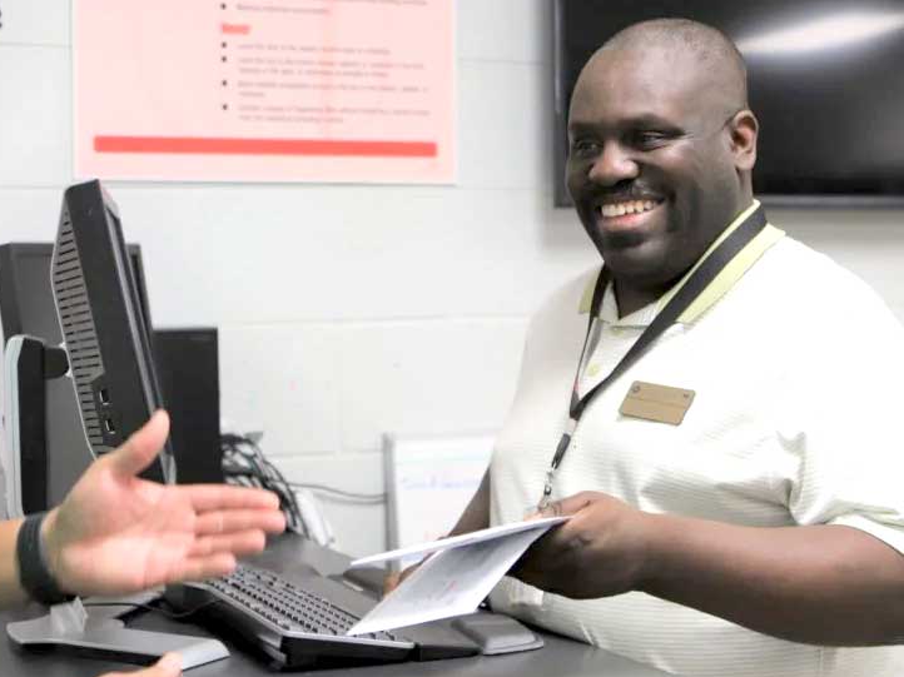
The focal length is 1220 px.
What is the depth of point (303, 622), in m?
1.373
